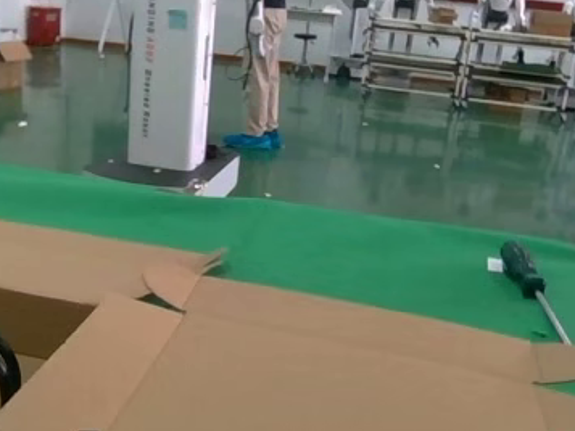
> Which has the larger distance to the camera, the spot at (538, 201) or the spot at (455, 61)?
the spot at (455, 61)
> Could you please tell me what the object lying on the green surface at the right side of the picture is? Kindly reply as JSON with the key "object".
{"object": "screwdriver"}
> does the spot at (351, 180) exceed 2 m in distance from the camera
yes
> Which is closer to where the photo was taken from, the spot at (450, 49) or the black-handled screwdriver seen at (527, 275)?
the black-handled screwdriver seen at (527, 275)
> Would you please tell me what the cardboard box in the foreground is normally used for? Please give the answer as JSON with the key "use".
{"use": "packing, storing or shipping items"}
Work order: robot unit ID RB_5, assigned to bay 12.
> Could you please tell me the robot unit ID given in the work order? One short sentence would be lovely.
The robot unit ID is RB_5.
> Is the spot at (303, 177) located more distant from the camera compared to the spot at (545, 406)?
yes
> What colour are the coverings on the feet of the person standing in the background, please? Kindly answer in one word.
Blue
